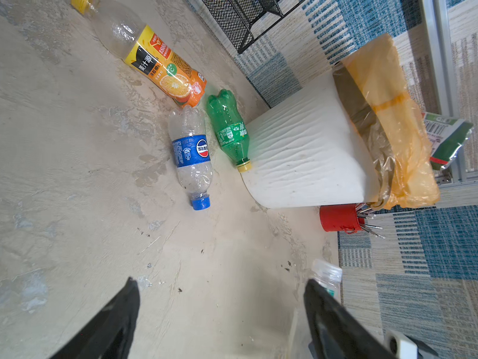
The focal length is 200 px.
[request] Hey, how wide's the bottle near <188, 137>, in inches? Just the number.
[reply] 2.1
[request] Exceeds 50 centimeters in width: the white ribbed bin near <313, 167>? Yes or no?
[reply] No.
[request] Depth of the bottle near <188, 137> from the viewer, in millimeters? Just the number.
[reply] 310
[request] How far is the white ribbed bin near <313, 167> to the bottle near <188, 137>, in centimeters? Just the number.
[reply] 21.7
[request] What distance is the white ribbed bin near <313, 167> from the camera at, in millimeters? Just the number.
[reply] 345
